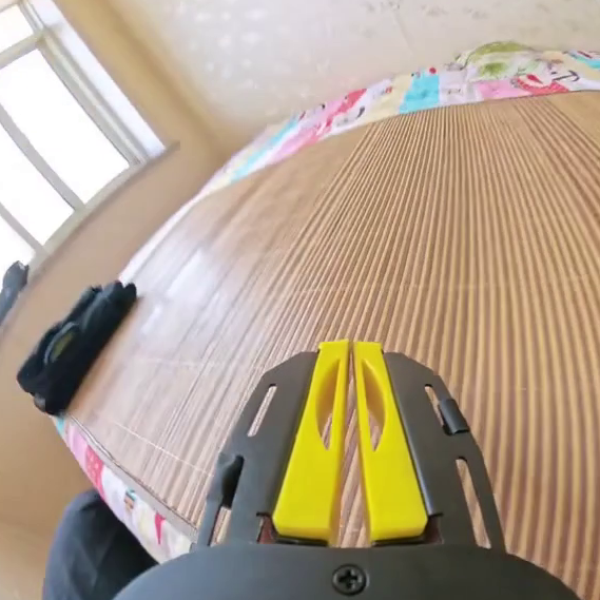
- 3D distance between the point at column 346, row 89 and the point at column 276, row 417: 164.1 cm.
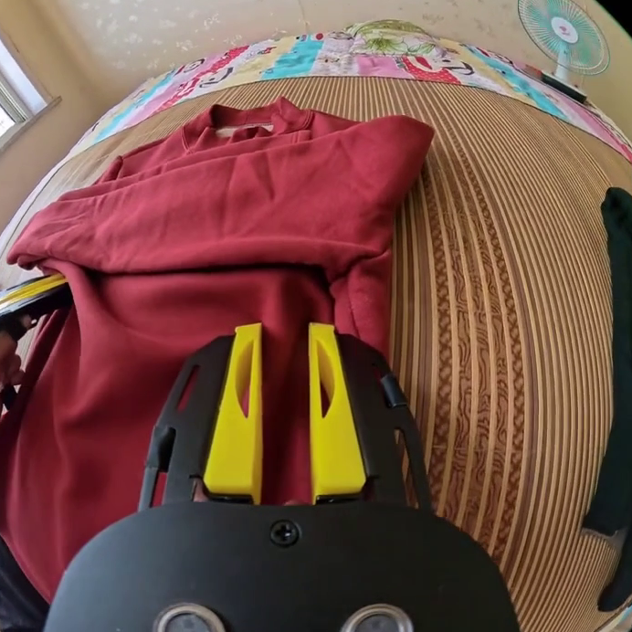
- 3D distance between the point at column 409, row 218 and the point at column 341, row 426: 18.3 cm.
